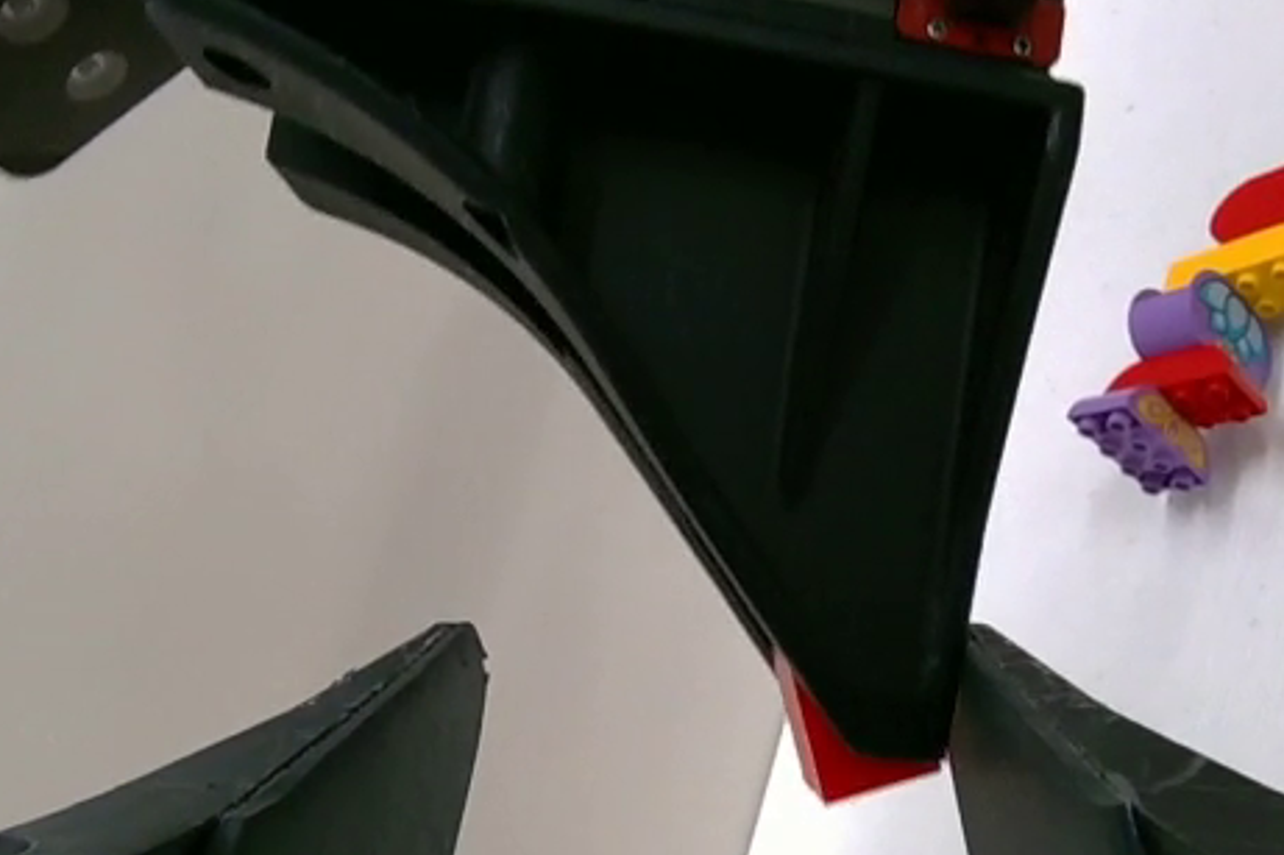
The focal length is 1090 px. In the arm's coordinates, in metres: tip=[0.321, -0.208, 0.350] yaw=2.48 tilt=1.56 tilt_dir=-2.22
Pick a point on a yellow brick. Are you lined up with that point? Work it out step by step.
Yellow brick: pixel (1279, 268)
Where the gripper would land, going straight down: right of the picture
Offset right in the picture ≈ -0.001 m
Offset up in the picture ≈ 0.284 m
Picture right, in the arm's axes = (cos(yaw), sin(yaw)) = (cos(2.48), sin(2.48)) = (-0.789, 0.614)
Picture up, in the arm's axes = (-sin(yaw), cos(yaw)) = (-0.614, -0.789)
Move = offset right * picture right + offset up * picture up = -0.001 * (-0.789, 0.614) + 0.284 * (-0.614, -0.789) = (-0.174, -0.225) m
New position = tip + move = (0.321, -0.208) + (-0.174, -0.225) = (0.147, -0.433) m
Length of the move = sqrt((-0.174)^2 + (-0.225)^2) = 0.284 m
Lined up (within 0.02 m)? 0.284 >= 0.02, so no
